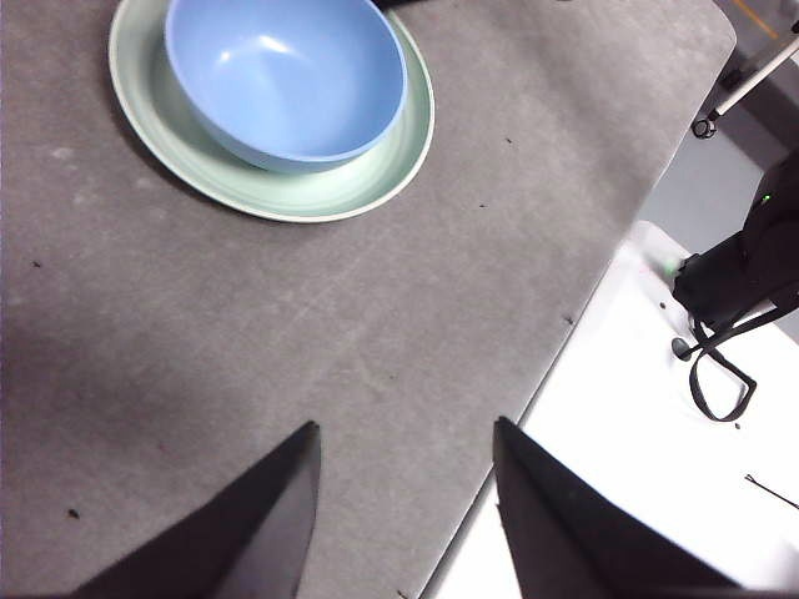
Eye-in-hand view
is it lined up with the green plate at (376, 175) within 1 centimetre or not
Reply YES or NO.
NO
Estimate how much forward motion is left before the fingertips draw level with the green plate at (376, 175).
About 0.291 metres along the axis.
